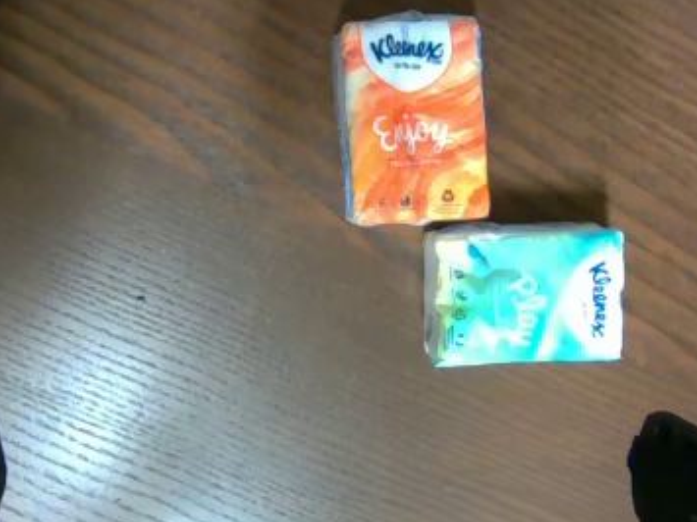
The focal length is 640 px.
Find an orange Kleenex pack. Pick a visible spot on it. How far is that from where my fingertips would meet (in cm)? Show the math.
Where the fingertips would meet: at (305, 451), depth ≈ 9.5 cm
Orange Kleenex pack: at (409, 55), depth ≈ 22.9 cm
Ahead = object depth − fingertip depth = 22.9 − 9.5 = 13.4 cm
Right of the fingertips ≈ 3.6 cm
Down from the fingertips ≈ -9.5 cm
Total distance = √(ahead² + right² + down²) = √(13.4² + 3.6² + (-9.5)²) = 16.8 cm
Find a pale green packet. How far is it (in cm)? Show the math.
Pixel: (523, 281)
Edges: (427, 295), (619, 295)
Apparent size = 619 − 427 = 192 px
True size ≈ 7.3 cm
Depth = focal length × true size / apparent size = 640 × 7.3 / 192 = 24.3 cm
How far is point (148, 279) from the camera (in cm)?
25.7
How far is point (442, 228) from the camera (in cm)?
24.9
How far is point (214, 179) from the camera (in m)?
0.26
